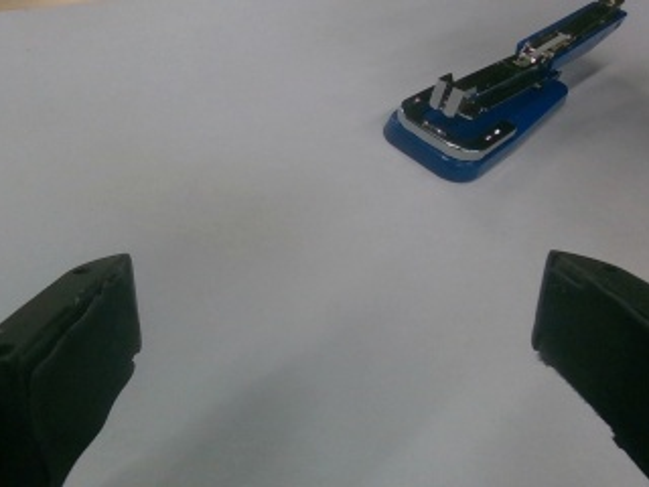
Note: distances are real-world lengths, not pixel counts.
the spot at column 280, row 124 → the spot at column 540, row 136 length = 6 inches
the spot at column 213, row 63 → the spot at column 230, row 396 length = 8 inches
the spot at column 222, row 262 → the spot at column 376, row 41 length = 9 inches
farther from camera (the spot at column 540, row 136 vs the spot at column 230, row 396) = the spot at column 540, row 136
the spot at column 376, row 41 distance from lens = 13 inches
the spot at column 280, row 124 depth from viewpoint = 10 inches
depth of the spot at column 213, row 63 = 11 inches
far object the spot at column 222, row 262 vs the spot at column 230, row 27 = the spot at column 230, row 27
